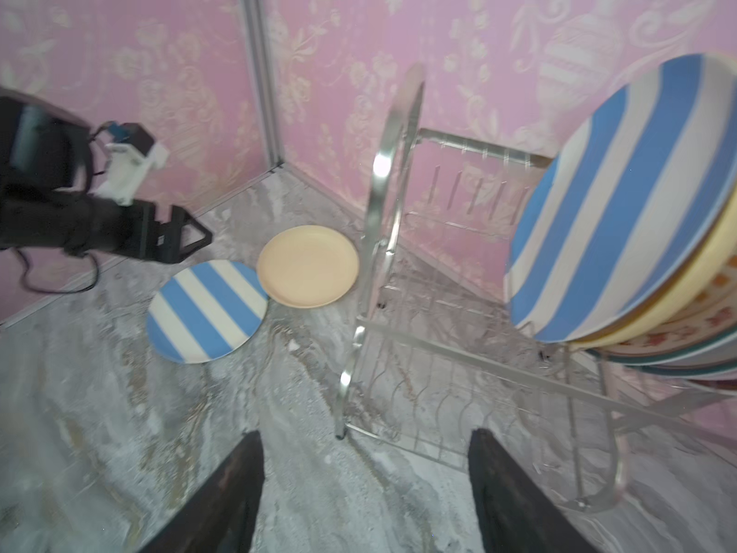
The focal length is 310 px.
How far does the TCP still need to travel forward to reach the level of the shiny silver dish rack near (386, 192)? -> 161 millimeters
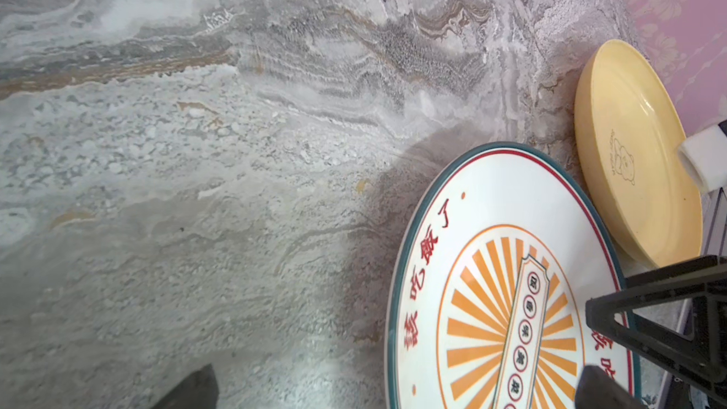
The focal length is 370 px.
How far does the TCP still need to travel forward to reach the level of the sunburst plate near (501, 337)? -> 81 millimeters
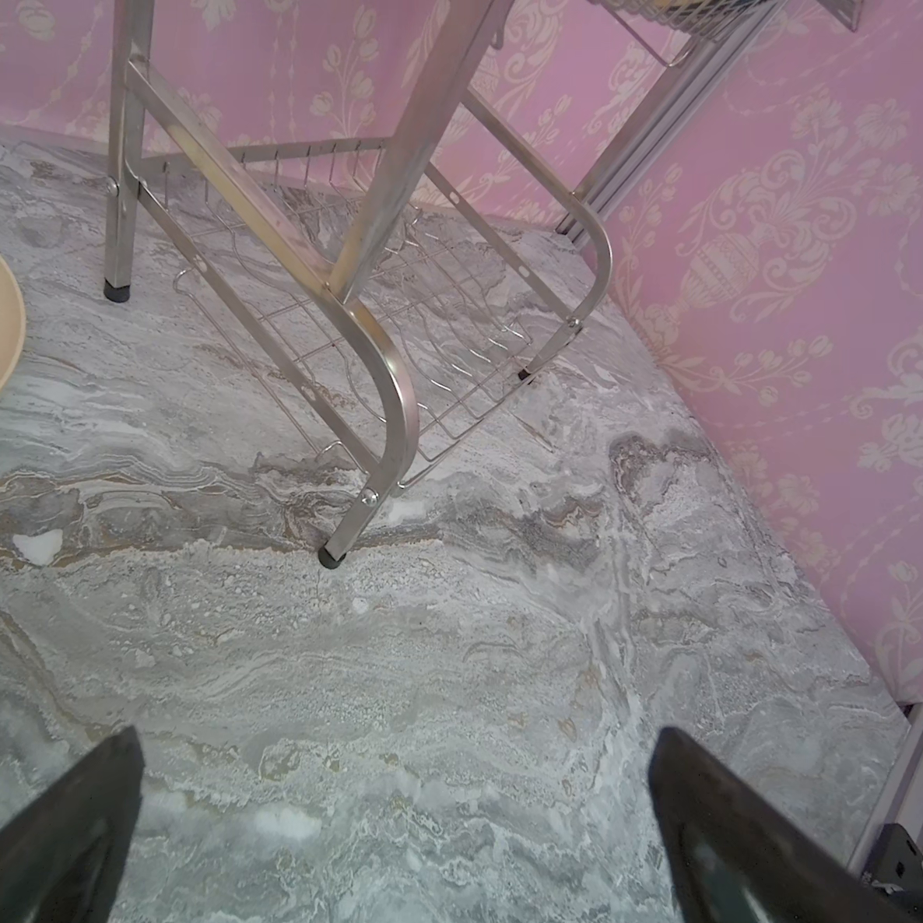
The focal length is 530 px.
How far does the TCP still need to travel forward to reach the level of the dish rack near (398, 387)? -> 163 millimeters
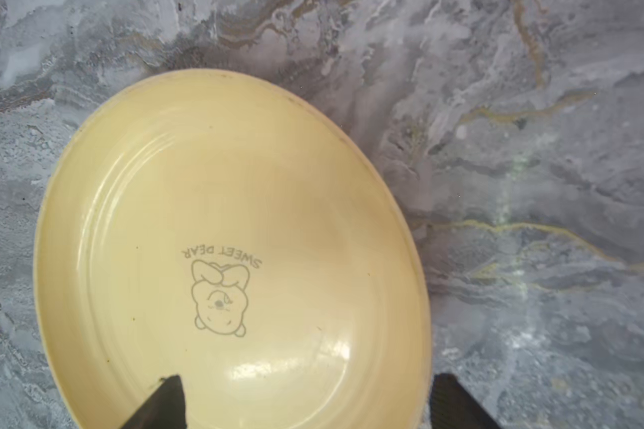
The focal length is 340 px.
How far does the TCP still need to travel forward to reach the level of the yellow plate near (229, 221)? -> 87 millimeters
